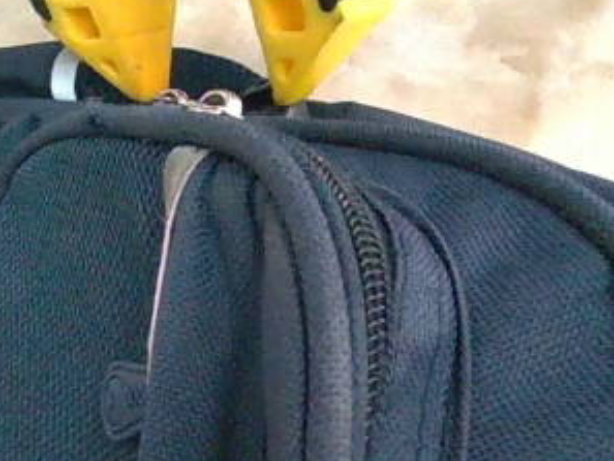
Please tell me the depth of pixel [565, 445] as seen from the camera. [m] Roughly is fine. Just the number.
0.12
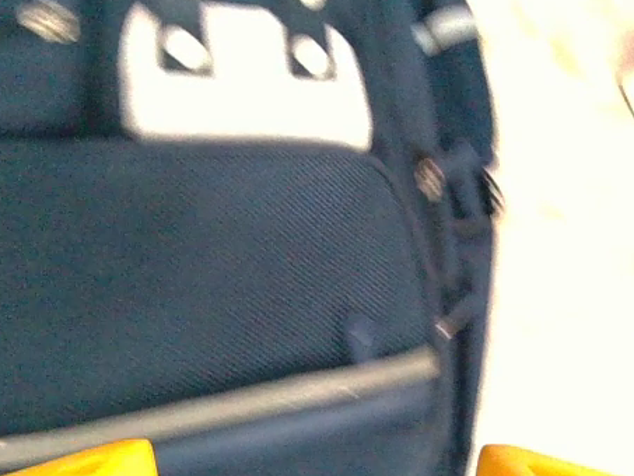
Please tell me the depth of pixel [374, 102] as seen from the camera. [m] Roughly is fine. Just the number.
0.28
